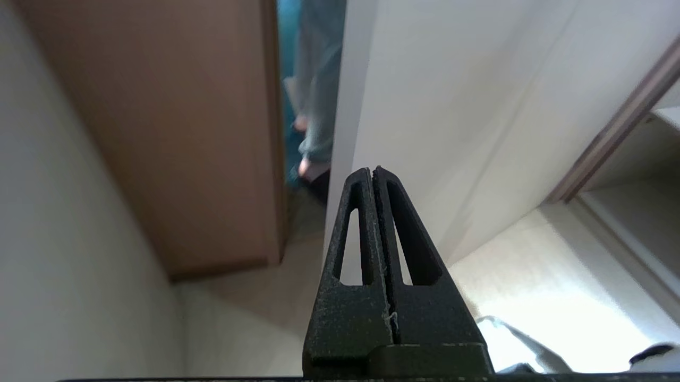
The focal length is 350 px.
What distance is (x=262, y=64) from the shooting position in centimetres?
59.0

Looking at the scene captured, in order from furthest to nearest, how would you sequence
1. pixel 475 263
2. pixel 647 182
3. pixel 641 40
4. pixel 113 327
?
pixel 647 182, pixel 475 263, pixel 641 40, pixel 113 327

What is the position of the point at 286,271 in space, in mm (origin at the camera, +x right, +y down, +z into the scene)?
(-153, 214, 965)

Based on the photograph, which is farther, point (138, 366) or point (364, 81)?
point (138, 366)

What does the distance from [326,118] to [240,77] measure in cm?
35.7

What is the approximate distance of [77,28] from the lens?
50.8cm

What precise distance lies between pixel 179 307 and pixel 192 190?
12.43 inches

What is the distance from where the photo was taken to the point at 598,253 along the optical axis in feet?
3.487

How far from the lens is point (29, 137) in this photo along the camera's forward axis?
0.403 meters

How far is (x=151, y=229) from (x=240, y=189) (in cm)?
22.8

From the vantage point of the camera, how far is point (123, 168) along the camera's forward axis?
26.55 inches

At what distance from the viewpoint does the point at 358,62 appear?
0.413 m

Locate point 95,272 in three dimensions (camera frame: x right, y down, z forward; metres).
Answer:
(-0.340, 0.107, 0.474)

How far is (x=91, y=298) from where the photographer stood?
17.63 inches

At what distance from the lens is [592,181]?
1136mm

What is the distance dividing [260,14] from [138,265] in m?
0.496

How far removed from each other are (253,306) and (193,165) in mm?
402

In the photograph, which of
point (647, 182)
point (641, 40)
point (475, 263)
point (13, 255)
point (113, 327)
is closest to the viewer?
point (13, 255)

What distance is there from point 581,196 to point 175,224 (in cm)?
127.2

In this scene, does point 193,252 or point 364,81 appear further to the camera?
point 193,252

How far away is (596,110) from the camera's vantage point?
90.1cm

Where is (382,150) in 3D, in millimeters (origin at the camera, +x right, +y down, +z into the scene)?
(62, -67, 517)

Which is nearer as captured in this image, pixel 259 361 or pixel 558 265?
pixel 259 361
